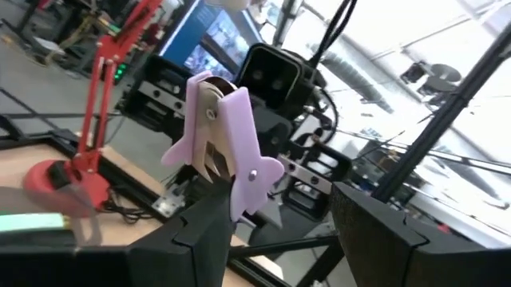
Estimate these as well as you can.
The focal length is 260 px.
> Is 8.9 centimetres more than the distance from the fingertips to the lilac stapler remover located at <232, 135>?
yes
